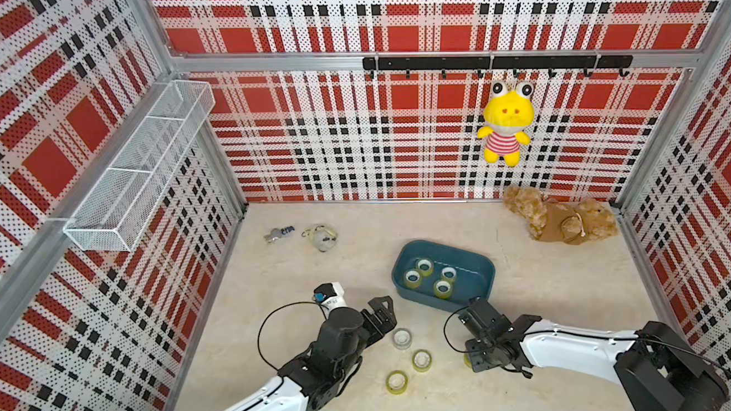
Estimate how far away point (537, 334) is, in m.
0.62
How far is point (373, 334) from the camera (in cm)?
75.5
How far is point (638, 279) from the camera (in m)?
1.07
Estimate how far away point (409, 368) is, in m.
0.91
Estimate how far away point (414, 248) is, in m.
1.06
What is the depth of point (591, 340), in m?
0.56
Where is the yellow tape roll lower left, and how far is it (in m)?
(396, 383), 0.890 m
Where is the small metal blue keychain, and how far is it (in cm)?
(276, 234), 113.2 cm
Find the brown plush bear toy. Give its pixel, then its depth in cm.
(586, 222), 107.9 cm
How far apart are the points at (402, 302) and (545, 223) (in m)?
0.43
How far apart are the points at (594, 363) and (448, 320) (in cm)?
31.3
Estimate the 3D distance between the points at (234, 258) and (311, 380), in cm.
64.1
